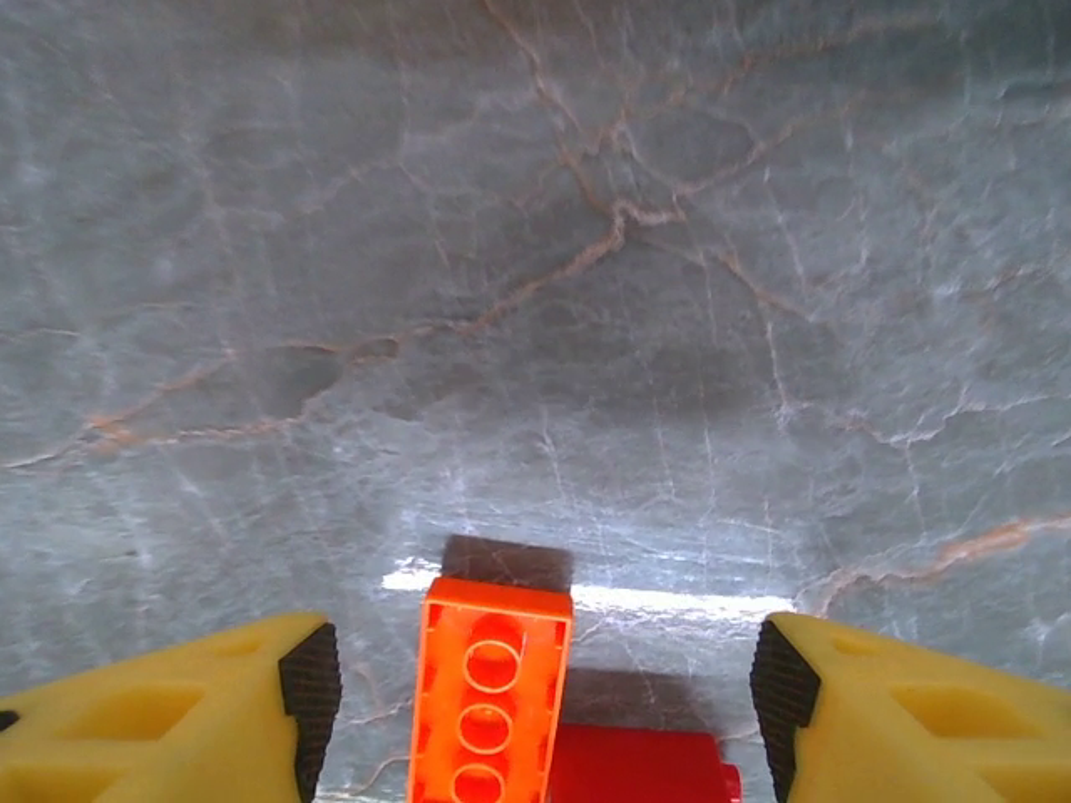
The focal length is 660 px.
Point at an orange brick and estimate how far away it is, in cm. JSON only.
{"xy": [492, 639], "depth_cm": 13.9}
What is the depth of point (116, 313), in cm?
14.1
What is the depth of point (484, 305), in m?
0.137
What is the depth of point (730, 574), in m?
0.147
